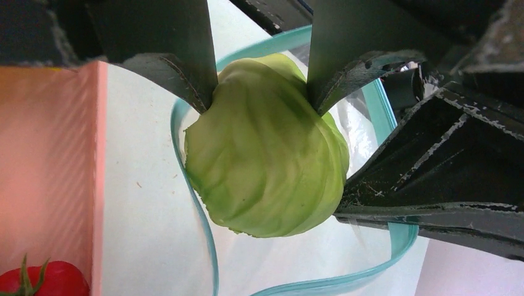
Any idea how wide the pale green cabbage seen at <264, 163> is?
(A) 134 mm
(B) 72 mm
(B)

